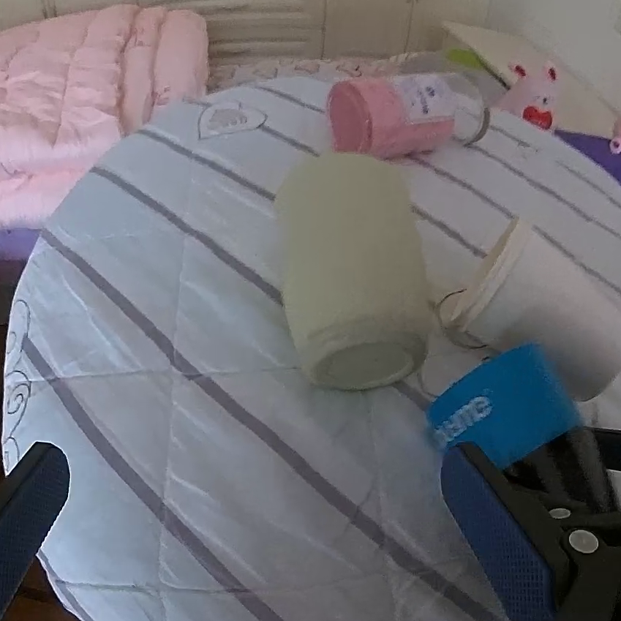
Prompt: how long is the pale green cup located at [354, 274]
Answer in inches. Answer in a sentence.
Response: The physical length of the pale green cup located at [354, 274] comes to roughly 4.8 in.

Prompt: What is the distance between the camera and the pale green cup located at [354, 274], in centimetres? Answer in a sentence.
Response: In camera coordinates, the pale green cup located at [354, 274] has a depth of 19.0 cm.

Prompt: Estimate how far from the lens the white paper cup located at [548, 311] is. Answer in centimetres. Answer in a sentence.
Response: Along the camera's viewing axis, the white paper cup located at [548, 311] is 18.5 cm out.

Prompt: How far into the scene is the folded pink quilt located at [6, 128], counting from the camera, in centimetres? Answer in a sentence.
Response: The camera sees the folded pink quilt located at [6, 128] at a depth of 69.4 cm.

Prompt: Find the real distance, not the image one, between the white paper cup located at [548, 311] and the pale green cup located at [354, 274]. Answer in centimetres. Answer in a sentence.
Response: The distance of the white paper cup located at [548, 311] from the pale green cup located at [354, 274] is about 10.1 cm.

